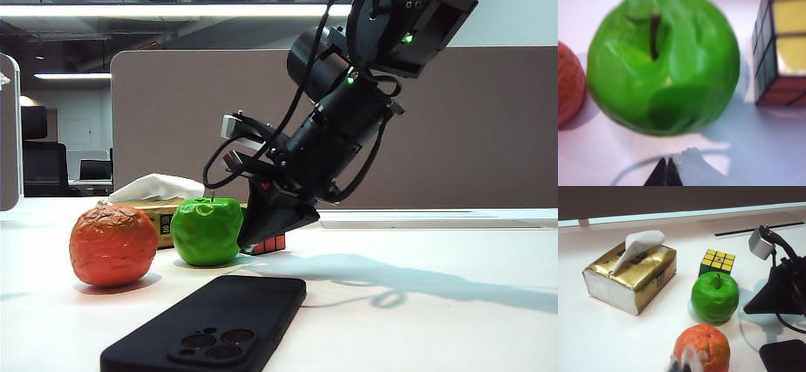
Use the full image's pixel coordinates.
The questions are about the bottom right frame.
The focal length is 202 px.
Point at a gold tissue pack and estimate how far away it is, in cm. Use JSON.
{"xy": [631, 277], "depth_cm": 31.3}
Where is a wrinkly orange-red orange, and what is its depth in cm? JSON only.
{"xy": [703, 353], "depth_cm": 22.4}
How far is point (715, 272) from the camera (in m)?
0.332
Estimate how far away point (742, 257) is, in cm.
50.4
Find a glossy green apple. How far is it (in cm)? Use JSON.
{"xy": [715, 296], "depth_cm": 29.6}
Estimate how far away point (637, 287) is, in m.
0.306
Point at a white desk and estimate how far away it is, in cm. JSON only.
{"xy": [606, 342], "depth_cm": 29.3}
